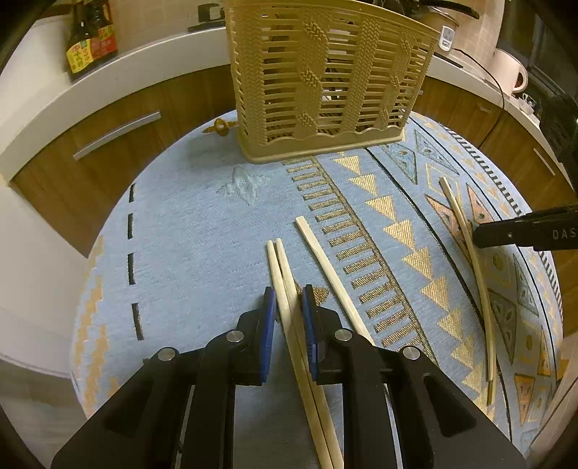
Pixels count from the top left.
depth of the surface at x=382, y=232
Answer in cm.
15.6 cm.
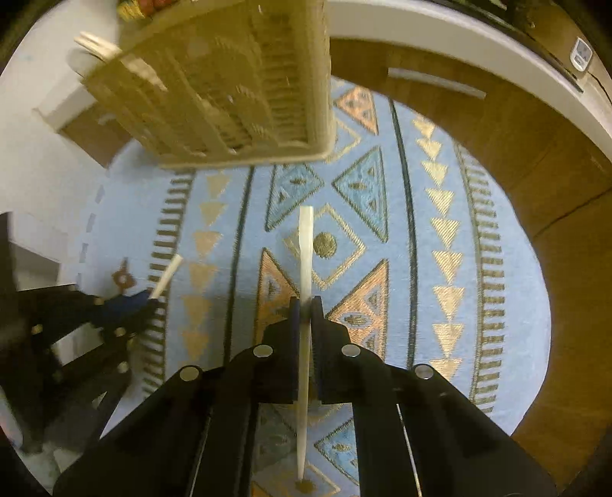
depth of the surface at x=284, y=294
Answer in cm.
17.5 cm.
